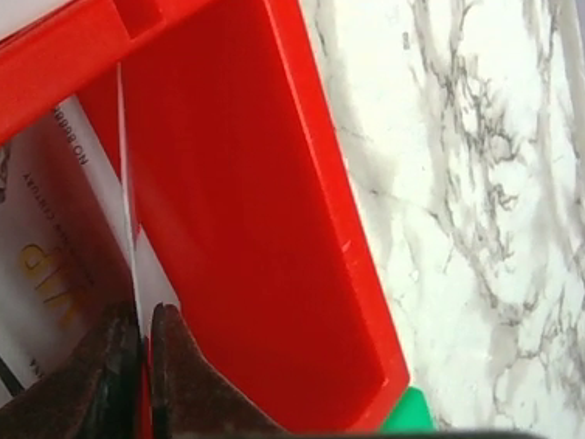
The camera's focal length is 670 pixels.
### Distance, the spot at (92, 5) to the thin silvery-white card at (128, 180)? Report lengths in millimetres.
Approximately 88 mm

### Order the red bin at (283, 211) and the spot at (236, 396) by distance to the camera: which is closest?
The spot at (236, 396)

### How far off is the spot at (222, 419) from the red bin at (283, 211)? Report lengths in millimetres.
Approximately 73 mm

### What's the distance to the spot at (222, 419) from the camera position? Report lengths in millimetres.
Approximately 81 mm

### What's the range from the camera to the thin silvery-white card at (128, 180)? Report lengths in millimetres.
Approximately 176 mm

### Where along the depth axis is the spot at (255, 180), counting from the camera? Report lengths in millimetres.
Approximately 147 mm

